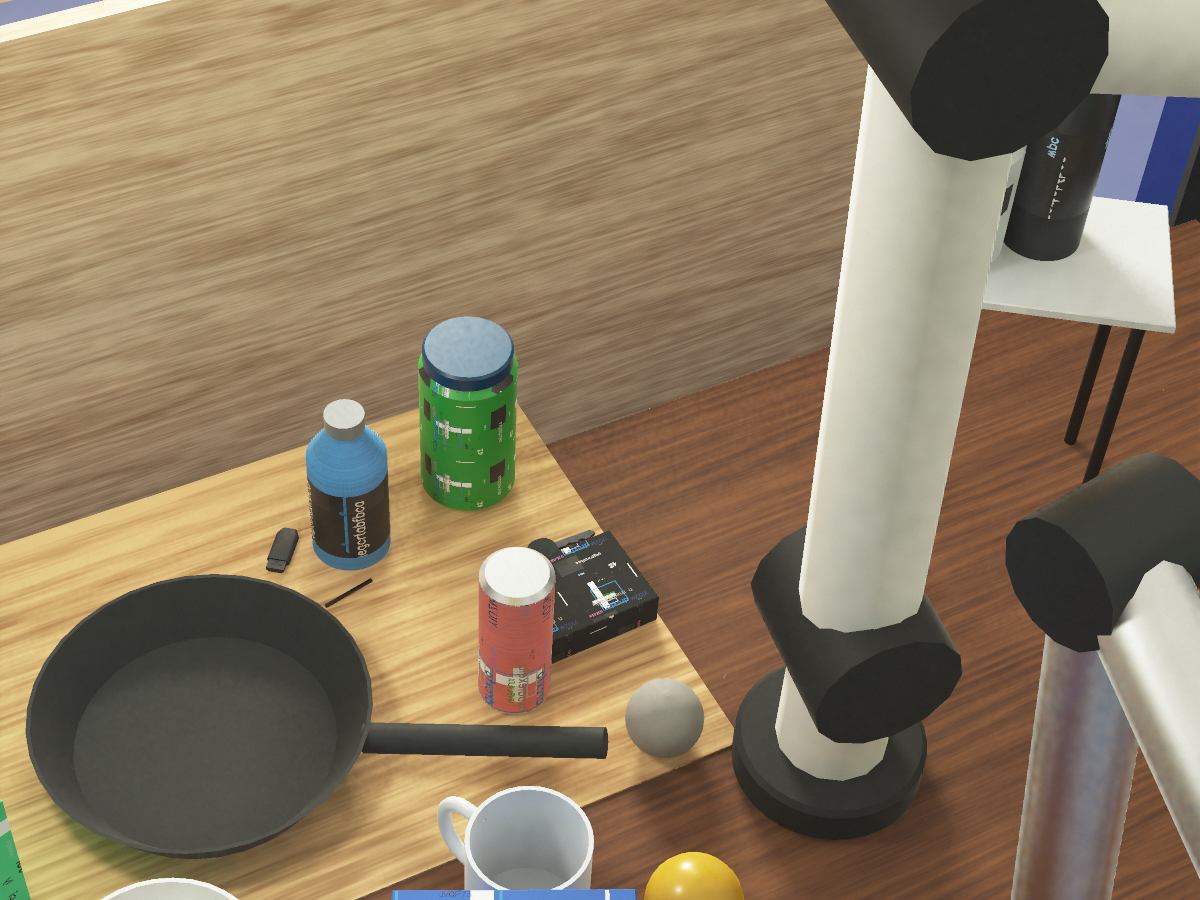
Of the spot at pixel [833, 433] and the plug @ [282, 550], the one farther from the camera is the plug @ [282, 550].
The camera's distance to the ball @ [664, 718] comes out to 4.9 ft.
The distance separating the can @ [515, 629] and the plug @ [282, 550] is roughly 0.8 ft.
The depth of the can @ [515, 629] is 4.8 ft.
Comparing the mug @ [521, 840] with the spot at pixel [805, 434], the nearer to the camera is the mug @ [521, 840].
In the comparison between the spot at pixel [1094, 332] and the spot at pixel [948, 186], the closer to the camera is the spot at pixel [948, 186].
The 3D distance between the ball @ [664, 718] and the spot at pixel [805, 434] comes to 1.2 ft.
